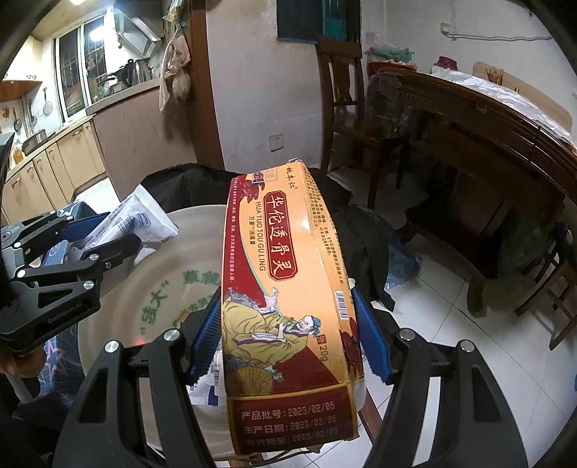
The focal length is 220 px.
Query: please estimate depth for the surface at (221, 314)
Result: 9.1 cm
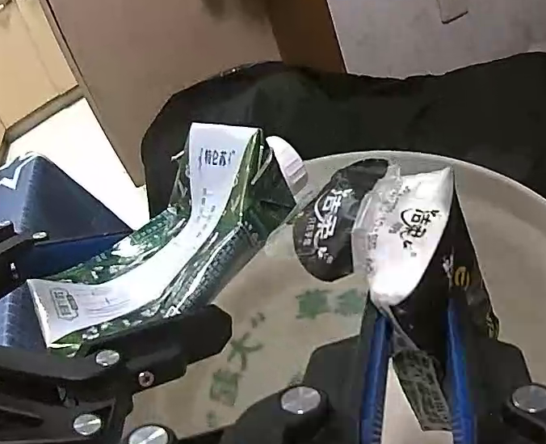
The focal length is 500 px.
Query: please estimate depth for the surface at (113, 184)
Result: 159.5 cm
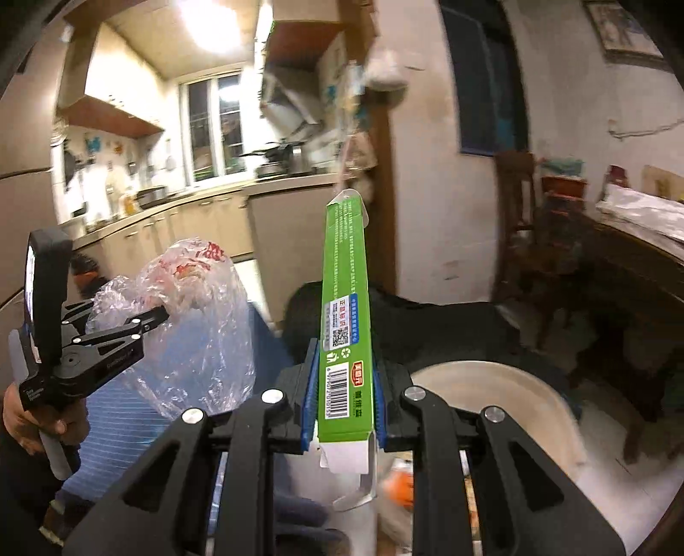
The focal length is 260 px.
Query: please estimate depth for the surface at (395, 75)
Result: 70.8 cm
